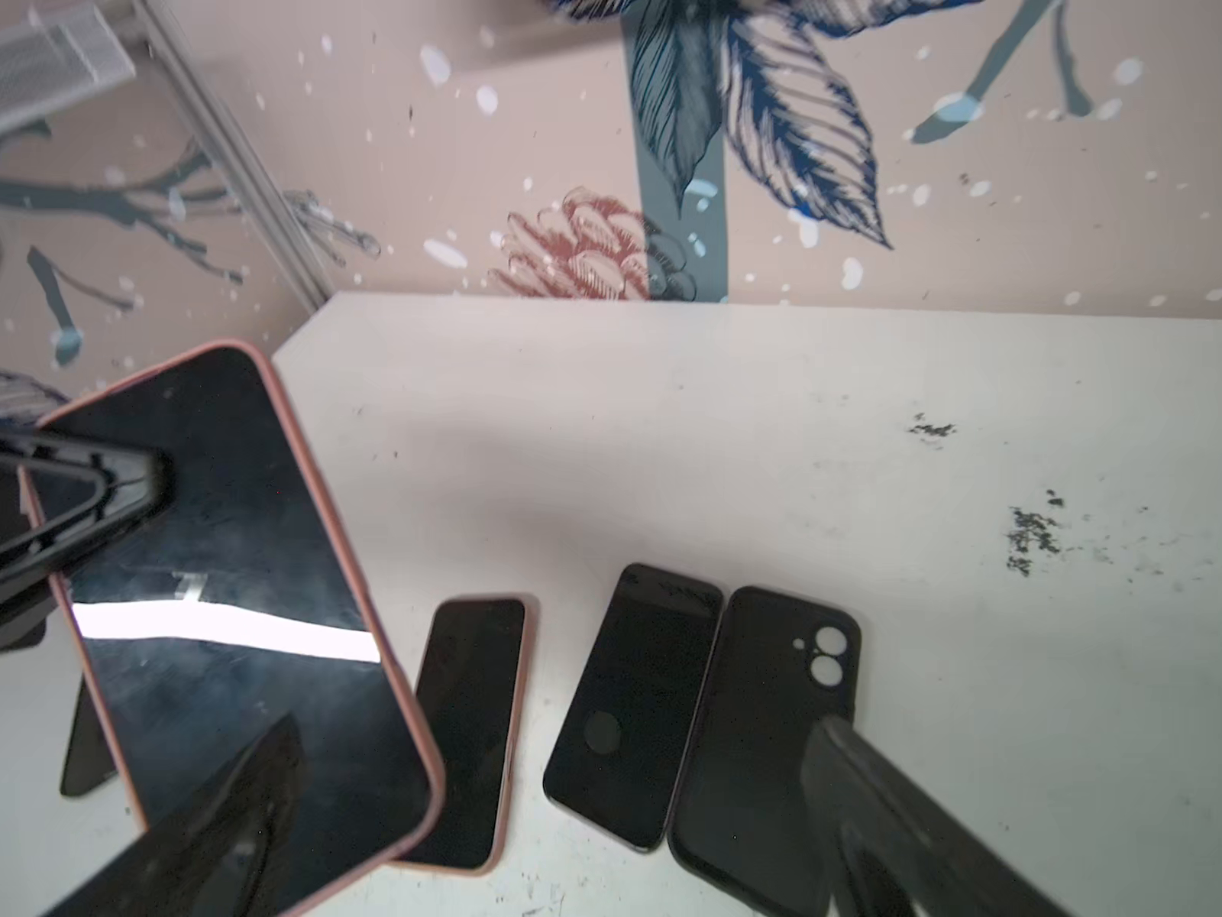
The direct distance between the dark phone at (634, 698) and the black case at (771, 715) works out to 76 millimetres.
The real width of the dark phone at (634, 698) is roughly 70 millimetres.
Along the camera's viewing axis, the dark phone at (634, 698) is 309 millimetres out.
